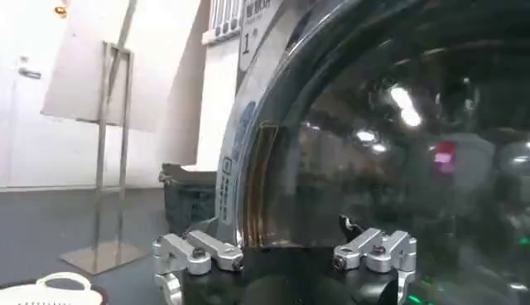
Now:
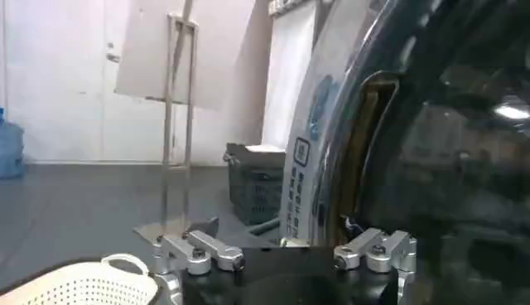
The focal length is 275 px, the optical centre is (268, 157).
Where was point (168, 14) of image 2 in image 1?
[103, 40]
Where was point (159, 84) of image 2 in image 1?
[92, 106]
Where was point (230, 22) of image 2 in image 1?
[165, 51]
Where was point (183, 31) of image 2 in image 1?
[118, 57]
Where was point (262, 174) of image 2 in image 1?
[198, 192]
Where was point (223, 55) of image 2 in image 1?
[158, 80]
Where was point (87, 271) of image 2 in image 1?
[17, 296]
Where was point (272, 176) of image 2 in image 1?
[208, 193]
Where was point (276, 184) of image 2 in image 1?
[210, 200]
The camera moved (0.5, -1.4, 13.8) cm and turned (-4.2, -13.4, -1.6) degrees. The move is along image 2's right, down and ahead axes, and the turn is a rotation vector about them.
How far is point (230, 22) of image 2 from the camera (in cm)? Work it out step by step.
In image 1: (165, 51)
Lens distortion: small
With the camera's turn undone = (165, 51) rotated by (4.2, 13.4, 1.6) degrees = (235, 32)
Parallax in y = 32 - 22 = 10 px
Pixels from centre = 32 - 157 = -125 px
Depth = (focal length · move down - pixels from centre · move ahead) / parallax = (275 · (-1.4) - (-125) · 13.8) / 10 = (-385 - (-1725)) / 10 = 1340 / 10 = 134.0 cm
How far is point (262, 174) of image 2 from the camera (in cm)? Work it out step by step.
In image 1: (198, 192)
Lens distortion: small
With the camera's turn undone = (198, 192) rotated by (4.2, 13.4, 1.6) degrees = (263, 170)
Parallax in y = 170 - 174 = -4 px, too small to triangulate
Depth by eye ≈ 145.7 cm
